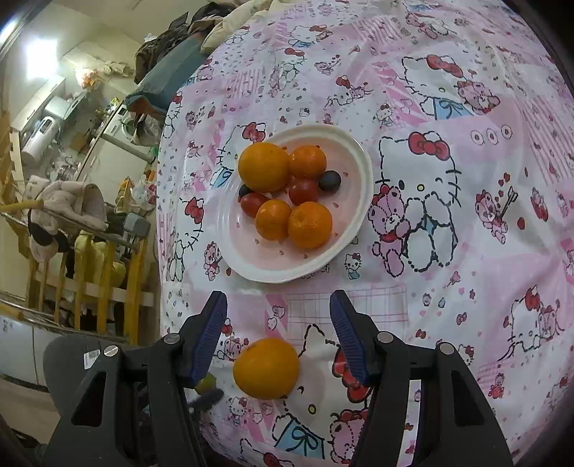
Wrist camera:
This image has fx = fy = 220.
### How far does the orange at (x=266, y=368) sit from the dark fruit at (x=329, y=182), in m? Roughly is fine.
0.19 m

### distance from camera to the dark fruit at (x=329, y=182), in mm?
221 mm

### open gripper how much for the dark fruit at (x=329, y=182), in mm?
23 mm

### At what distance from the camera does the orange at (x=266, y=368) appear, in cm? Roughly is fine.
17 cm

